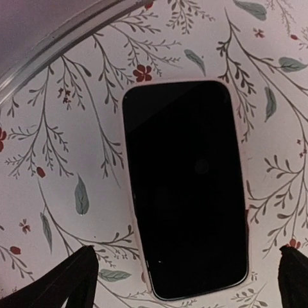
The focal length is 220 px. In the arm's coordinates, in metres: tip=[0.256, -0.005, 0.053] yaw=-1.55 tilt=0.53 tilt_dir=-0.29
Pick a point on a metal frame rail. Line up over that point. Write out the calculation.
Metal frame rail: at (41, 60)
Where the gripper would land: (177, 237)
Gap right in the image: about -0.104 m
Gap up in the image: about 0.123 m
Image right, in the arm's axes = (cos(yaw), sin(yaw)) = (cos(-1.55), sin(-1.55)) = (0.021, -1.000)
Image up, in the arm's axes = (-sin(yaw), cos(yaw)) = (1.000, 0.021)
Move = gap right * image right + gap up * image up = -0.104 * (0.021, -1.000) + 0.123 * (1.000, 0.021) = (0.121, 0.107) m
New position = tip + move = (0.256, -0.005) + (0.121, 0.107) = (0.377, 0.102) m
Length of the move = sqrt(0.121^2 + 0.107^2) = 0.162 m
Lined up to begin with (within 0.02 m)? 0.162 >= 0.02, so no
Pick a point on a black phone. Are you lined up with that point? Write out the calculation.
Black phone: at (185, 185)
Where the gripper would land: (177, 237)
Gap right in the image: about 0.005 m
Gap up in the image: about 0.033 m
Image right, in the arm's axes = (cos(yaw), sin(yaw)) = (cos(-1.55), sin(-1.55)) = (0.021, -1.000)
Image up, in the arm's axes = (-sin(yaw), cos(yaw)) = (1.000, 0.021)
Move = gap right * image right + gap up * image up = 0.005 * (0.021, -1.000) + 0.033 * (1.000, 0.021) = (0.033, -0.004) m
New position = tip + move = (0.256, -0.005) + (0.033, -0.004) = (0.289, -0.009) m
Length of the move = sqrt(0.033^2 + (-0.004)^2) = 0.033 m
Lined up (within 0.02 m)? 0.033 >= 0.02, so no
